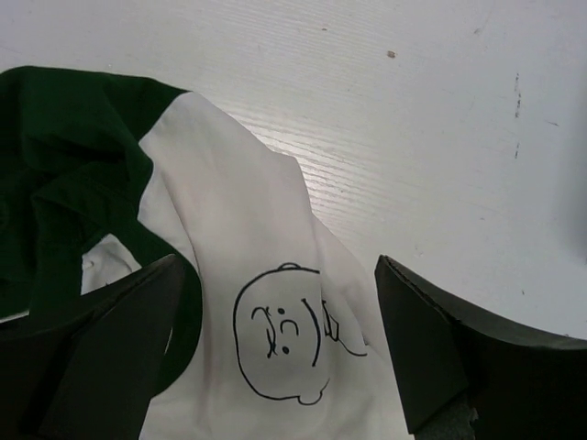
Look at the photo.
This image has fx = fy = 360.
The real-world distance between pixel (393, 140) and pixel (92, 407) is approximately 25.5cm.
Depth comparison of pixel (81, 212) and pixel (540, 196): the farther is pixel (540, 196).
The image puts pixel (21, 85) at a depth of 20.4cm.
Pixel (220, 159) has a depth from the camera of 23.9cm.
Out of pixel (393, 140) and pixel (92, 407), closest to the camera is pixel (92, 407).
